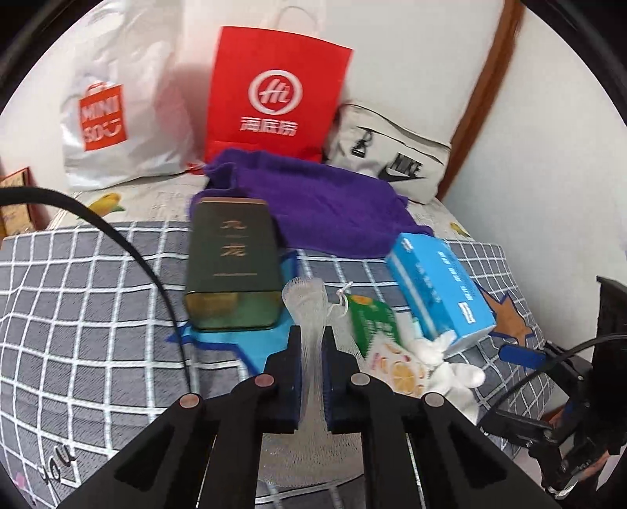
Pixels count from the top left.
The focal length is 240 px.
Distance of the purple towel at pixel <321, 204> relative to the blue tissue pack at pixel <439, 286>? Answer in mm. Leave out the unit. 226
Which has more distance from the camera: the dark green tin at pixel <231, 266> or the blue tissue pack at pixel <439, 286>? blue tissue pack
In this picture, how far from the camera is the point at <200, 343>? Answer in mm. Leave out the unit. 185
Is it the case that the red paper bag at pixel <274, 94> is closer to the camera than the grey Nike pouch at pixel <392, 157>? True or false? true
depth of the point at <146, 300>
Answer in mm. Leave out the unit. 188
